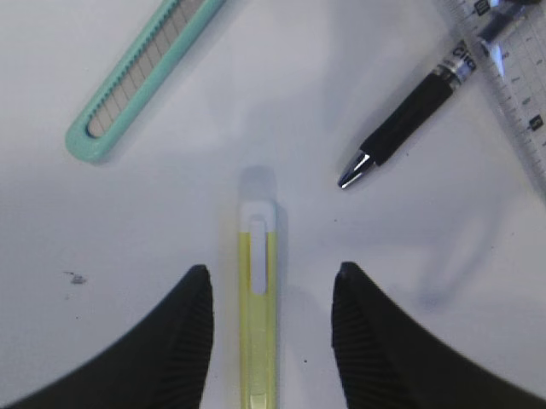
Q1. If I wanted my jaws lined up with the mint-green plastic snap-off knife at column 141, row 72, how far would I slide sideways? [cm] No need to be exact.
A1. 5 cm left.

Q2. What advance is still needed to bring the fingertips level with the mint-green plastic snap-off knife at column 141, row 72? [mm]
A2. Roughly 57 mm.

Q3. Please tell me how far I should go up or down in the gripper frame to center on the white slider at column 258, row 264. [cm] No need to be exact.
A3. 2 cm down.

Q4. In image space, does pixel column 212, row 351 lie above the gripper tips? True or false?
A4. False.

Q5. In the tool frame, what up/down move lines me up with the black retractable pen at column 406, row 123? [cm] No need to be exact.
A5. 3 cm up.

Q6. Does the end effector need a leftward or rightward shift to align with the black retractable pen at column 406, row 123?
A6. Right.

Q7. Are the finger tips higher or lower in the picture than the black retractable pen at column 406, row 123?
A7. Lower.

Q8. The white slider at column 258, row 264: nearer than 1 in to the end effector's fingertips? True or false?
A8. False.

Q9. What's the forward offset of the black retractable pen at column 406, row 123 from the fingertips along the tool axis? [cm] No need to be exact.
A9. Roughly 5 cm.

